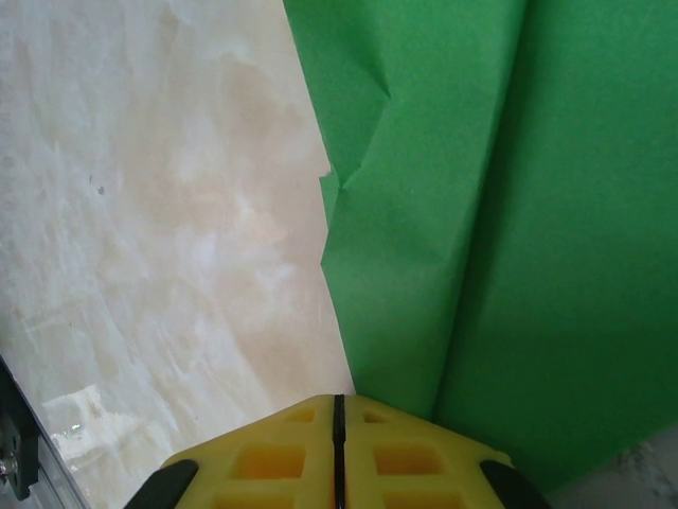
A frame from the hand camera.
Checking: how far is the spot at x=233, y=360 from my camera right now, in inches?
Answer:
About 4.8 inches
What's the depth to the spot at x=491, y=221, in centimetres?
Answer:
About 7.0 centimetres
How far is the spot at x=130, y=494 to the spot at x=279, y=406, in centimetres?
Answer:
About 12.7 centimetres
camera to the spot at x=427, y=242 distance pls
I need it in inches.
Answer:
About 3.0 inches
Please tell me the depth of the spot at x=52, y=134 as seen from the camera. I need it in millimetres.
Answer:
About 185 millimetres
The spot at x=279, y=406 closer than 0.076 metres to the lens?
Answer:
No
